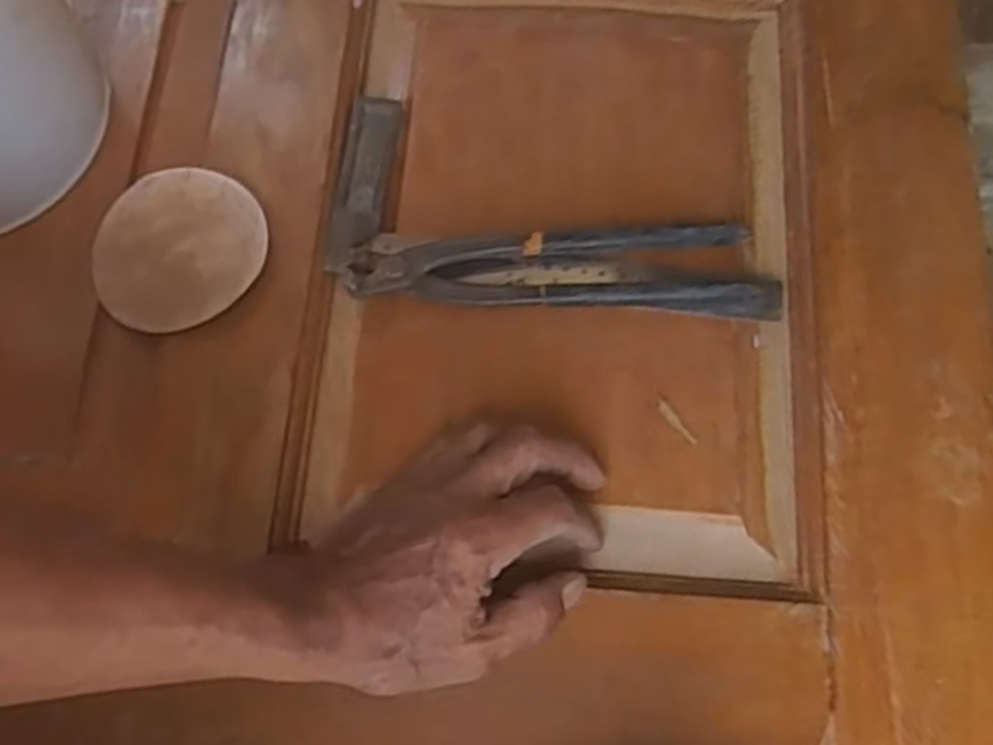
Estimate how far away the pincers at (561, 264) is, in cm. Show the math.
Edge pixels: (346, 259), (779, 282)
True span ≈ 23.3 cm
Apparent span = √((779 − 346)² + (282 − 259)²) = 434 px
Focal length ≈ 930 px
Distance = focal length × true span ÷ apparent span = 930 × 23.3 ÷ 434 = 49.9 cm
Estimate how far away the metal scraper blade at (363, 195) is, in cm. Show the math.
Edge pixels: (377, 98), (342, 271)
True span ≈ 10.0 cm
Apparent span = √((377 − 342)² + (271 − 98)²) = 177 px
Distance = focal length × true span ÷ apparent span = 930 × 10.0 ÷ 177 = 52.5 cm
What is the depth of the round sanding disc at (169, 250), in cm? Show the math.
Edge pixels: (92, 250), (267, 250)
True span ≈ 9.5 cm
Apparent span = 267 − 92 = 175 px
Distance = focal length × true span ÷ apparent span = 930 × 9.5 ÷ 175 = 50.5 cm
